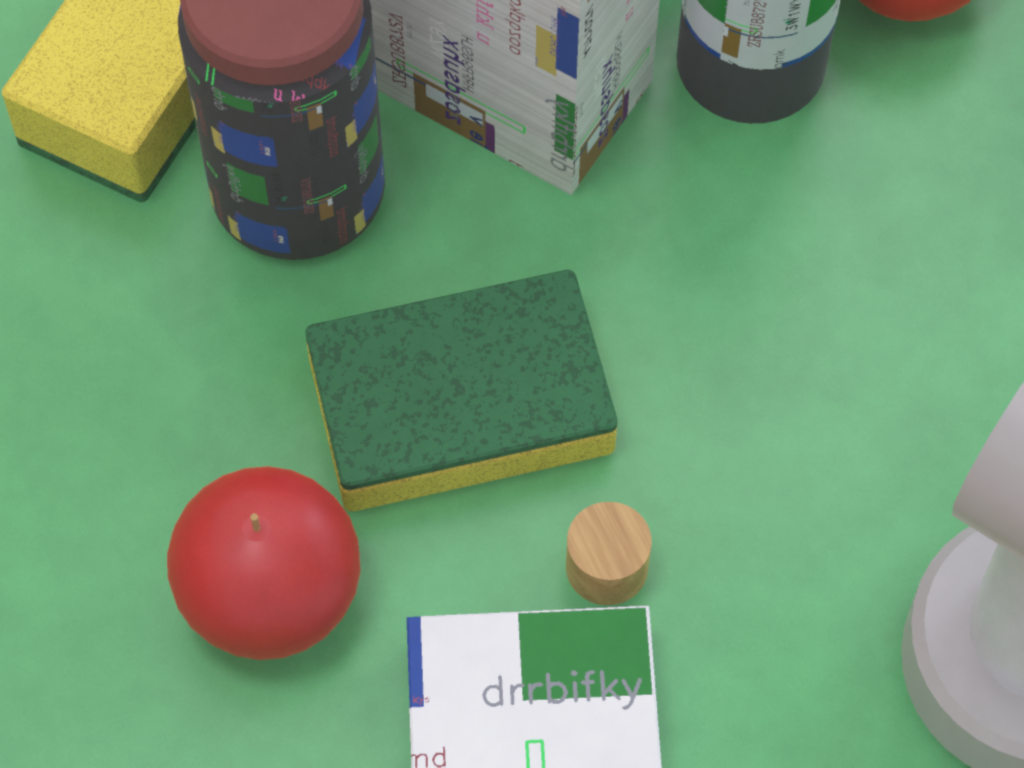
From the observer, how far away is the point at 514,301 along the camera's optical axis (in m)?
1.006

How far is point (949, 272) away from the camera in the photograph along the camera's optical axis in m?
1.042

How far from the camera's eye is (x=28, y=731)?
0.961m

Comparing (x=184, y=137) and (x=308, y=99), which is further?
(x=184, y=137)

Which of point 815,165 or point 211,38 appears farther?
point 815,165

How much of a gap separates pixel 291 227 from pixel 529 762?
22.5cm

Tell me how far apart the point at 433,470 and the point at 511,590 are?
52mm

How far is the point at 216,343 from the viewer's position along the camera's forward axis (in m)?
1.028

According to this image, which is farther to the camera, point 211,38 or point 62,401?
point 62,401

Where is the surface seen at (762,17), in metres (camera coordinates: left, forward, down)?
(-0.093, 1.003, -0.135)

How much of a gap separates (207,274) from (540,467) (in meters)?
0.152

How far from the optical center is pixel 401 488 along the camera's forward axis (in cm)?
98.8

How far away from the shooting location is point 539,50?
97.8 centimetres

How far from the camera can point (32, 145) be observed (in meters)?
1.059

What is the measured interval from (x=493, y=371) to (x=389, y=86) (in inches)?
5.54

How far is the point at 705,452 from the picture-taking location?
1.009m

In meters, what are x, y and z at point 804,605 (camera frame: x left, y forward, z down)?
(-0.106, 0.982, 0.080)
